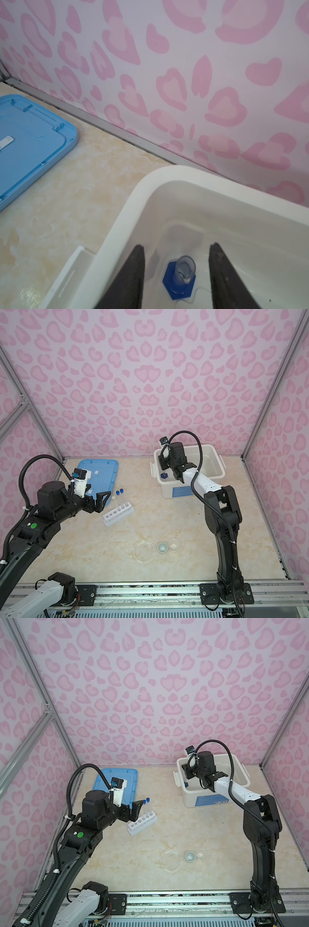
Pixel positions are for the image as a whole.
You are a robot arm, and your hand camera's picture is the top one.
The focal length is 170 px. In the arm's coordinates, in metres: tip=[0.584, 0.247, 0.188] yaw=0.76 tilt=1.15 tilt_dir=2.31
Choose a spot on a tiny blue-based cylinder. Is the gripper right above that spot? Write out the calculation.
Tiny blue-based cylinder: at (181, 278)
Where the gripper would land: (169, 282)
Gap right in the picture: about 0.015 m
Gap up in the picture: about 0.005 m
Picture right, in the arm's axes = (cos(yaw), sin(yaw)) = (cos(0.76), sin(0.76)) = (0.725, 0.689)
Picture up, in the arm's axes = (-sin(yaw), cos(yaw)) = (-0.689, 0.725)
Move = gap right * picture right + gap up * picture up = 0.015 * (0.725, 0.689) + 0.005 * (-0.689, 0.725) = (0.007, 0.014) m
Goal = tip + move = (0.584, 0.247) + (0.007, 0.014) = (0.591, 0.261) m
Distance to move = sqrt(0.007^2 + 0.014^2) = 0.016 m
Lined up (within 0.02 m)? 0.016 < 0.02, so yes
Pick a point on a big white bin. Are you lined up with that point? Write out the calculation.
Big white bin: at (133, 203)
Where the gripper would land: (169, 282)
Gap right in the picture: about -0.028 m
Gap up in the picture: about 0.029 m
Picture right, in the arm's axes = (cos(yaw), sin(yaw)) = (cos(0.76), sin(0.76)) = (0.725, 0.689)
Picture up, in the arm's axes = (-sin(yaw), cos(yaw)) = (-0.689, 0.725)
Move = gap right * picture right + gap up * picture up = -0.028 * (0.725, 0.689) + 0.029 * (-0.689, 0.725) = (-0.040, 0.002) m
Goal = tip + move = (0.584, 0.247) + (-0.040, 0.002) = (0.544, 0.249) m
Distance to move = sqrt((-0.040)^2 + 0.002^2) = 0.040 m
Lined up (within 0.02 m)? 0.040 >= 0.02, so no
